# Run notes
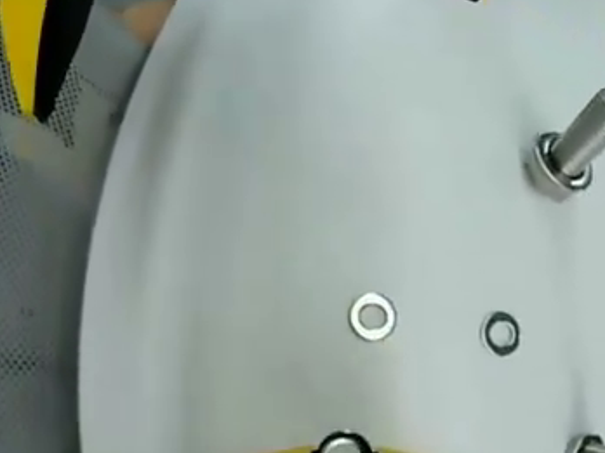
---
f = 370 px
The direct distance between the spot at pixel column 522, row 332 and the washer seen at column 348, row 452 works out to 9 centimetres.
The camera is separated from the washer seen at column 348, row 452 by 11 centimetres.
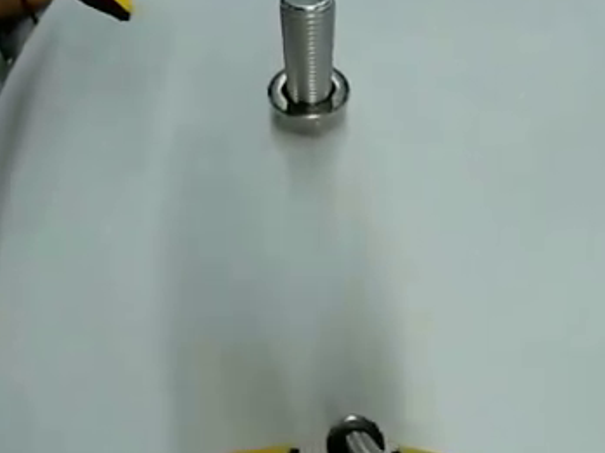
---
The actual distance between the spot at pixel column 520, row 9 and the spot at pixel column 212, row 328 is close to 31 centimetres.
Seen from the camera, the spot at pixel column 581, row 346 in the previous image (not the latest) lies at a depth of 13 centimetres.
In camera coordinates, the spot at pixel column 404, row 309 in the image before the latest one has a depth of 14 centimetres.
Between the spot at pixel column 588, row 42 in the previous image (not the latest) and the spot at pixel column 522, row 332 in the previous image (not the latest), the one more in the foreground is the spot at pixel column 522, row 332 in the previous image (not the latest).
